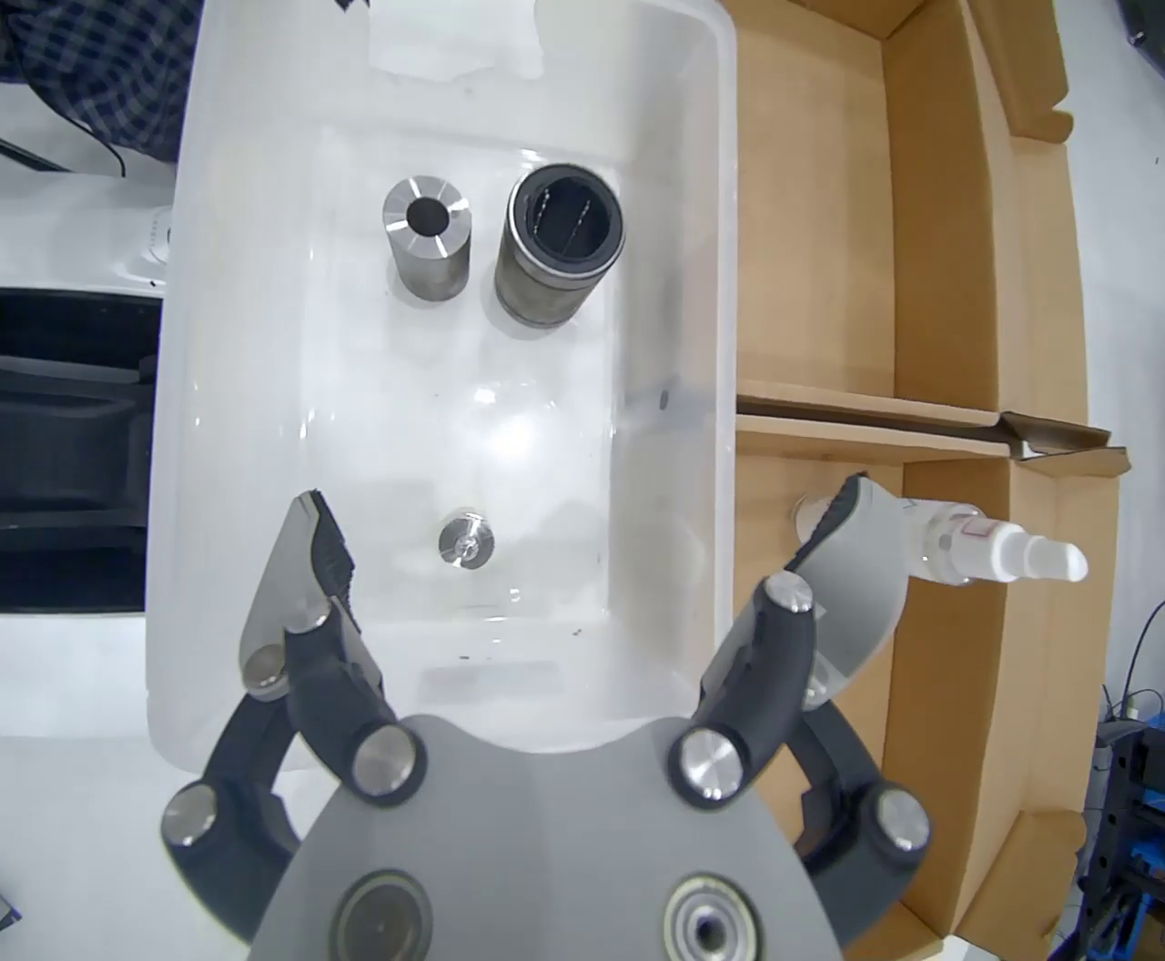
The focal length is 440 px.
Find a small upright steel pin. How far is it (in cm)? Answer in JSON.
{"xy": [464, 541], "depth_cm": 19.5}
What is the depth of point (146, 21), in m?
0.32
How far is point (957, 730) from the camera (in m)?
0.26
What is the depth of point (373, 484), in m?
0.23
